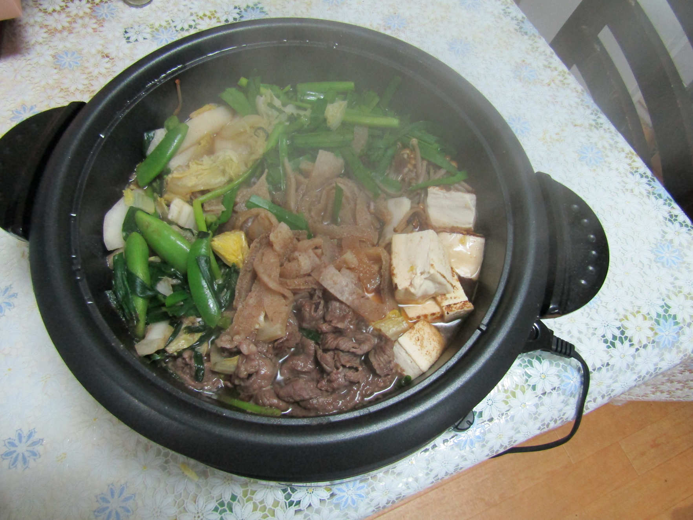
Let me know the depth of pixel (7, 330). Answer: 36.9 centimeters
Can you estimate how far the green onion piece at (219, 194) is from the white tofu cube at (419, 267)? Answer: 15.7 centimeters
Work out which of the white tofu cube at (419, 267) and pixel (385, 136) is closer to the camera. Answer: the white tofu cube at (419, 267)
What's the distance to the green onion piece at (219, 194) from the camera position? Answer: 38.6 centimeters
Is pixel (371, 425) more in the foreground than the green chili pepper at (141, 273)? Answer: yep
